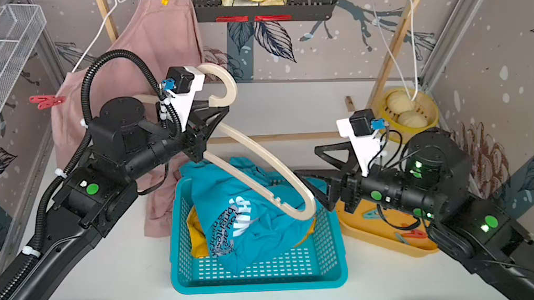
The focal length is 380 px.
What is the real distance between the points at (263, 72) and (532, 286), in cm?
91.7
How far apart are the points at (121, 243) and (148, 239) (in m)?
0.064
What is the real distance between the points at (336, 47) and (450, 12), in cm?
32.6
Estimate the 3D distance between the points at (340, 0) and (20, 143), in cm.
96.4
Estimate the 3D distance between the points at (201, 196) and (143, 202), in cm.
18.2
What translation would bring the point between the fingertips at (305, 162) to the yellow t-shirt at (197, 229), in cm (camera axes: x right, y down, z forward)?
-19.6, 17.8, 21.5
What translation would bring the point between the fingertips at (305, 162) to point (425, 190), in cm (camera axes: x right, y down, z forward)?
12.8, 1.8, -14.3
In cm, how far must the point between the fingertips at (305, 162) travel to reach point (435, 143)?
20.7
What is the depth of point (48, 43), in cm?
113.4
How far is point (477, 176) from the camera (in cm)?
105.0
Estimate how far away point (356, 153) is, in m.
0.550
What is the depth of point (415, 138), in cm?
50.5
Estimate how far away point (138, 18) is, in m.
0.743
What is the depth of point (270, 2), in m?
0.893
